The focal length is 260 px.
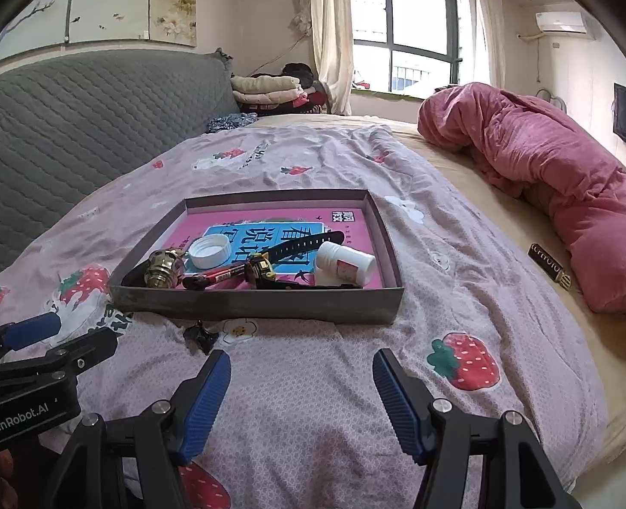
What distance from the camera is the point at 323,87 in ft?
7.228

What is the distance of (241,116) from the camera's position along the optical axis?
4.898 ft

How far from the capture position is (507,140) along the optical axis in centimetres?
50.4

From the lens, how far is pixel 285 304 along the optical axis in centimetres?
21.2

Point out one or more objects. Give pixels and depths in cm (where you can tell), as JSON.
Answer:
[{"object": "black watch", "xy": [262, 268], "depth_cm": 21.2}, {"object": "white cap", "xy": [209, 250], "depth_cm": 29.3}, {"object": "white bottle", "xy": [344, 263], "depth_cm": 21.0}, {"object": "black hair clip", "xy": [198, 336], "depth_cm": 20.7}, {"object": "rumpled red quilt", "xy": [563, 177]}, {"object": "brass knob", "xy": [162, 268], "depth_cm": 23.6}]

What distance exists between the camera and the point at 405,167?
21.58 inches

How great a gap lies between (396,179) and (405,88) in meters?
3.305

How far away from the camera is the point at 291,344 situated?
0.679 ft

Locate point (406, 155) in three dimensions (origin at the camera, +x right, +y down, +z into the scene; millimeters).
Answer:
(236, -257, 609)

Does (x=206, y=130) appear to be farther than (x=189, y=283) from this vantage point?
Yes

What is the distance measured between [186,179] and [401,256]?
52.5cm

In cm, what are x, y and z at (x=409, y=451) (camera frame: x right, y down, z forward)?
(3.1, 6.0, 6.1)

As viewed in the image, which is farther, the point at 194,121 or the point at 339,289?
the point at 194,121

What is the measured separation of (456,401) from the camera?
0.489 feet

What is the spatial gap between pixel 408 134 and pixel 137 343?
1.312 meters

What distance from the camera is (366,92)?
2450 mm

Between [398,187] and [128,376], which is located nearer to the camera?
[128,376]

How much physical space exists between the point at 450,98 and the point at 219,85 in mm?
1373
